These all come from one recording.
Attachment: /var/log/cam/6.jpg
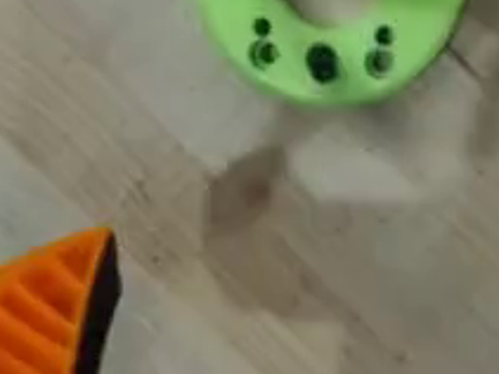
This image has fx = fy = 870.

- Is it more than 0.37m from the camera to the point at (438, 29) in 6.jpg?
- no
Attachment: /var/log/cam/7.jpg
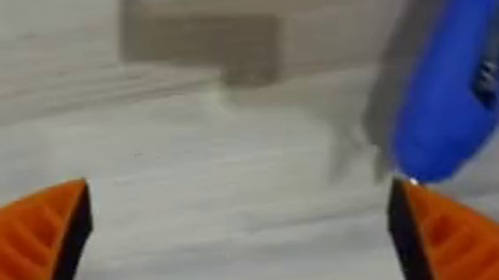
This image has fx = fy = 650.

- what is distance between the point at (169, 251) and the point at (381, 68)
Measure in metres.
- 0.160m
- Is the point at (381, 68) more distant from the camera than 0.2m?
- yes
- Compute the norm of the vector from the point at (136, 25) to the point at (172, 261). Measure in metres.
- 0.141m
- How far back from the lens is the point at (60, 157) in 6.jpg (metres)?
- 0.331m
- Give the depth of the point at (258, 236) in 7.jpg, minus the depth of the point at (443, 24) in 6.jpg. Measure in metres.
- 0.099m
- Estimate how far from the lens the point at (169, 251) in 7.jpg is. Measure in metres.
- 0.378m
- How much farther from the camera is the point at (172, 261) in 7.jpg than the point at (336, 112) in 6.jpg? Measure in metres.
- 0.074m
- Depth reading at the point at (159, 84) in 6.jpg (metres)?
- 0.319m
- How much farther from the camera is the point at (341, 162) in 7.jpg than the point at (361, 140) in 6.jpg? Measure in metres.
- 0.050m
